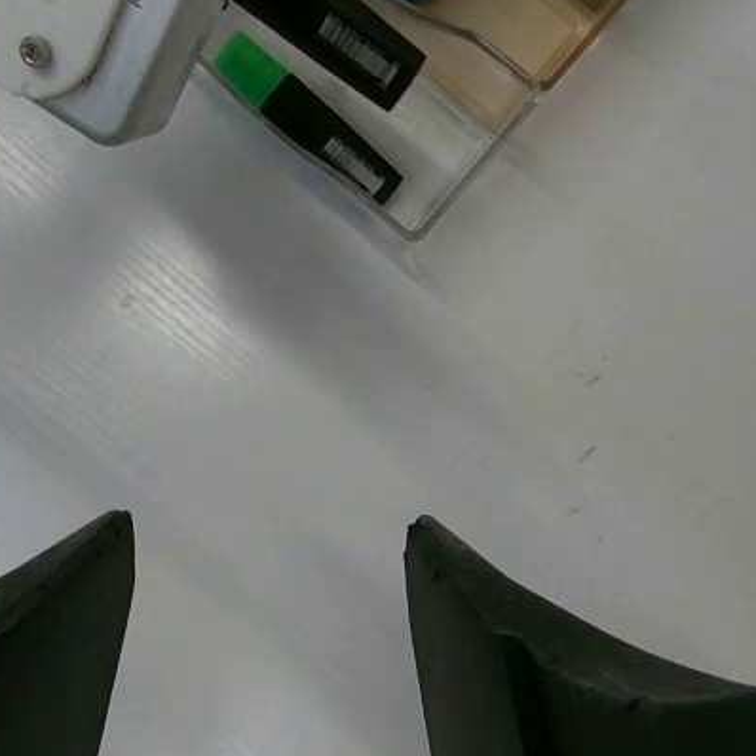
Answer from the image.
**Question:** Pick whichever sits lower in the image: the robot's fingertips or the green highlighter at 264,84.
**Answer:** The robot's fingertips.

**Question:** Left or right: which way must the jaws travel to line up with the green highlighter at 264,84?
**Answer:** Left.

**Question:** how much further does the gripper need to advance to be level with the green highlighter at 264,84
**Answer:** 26.7 centimetres.

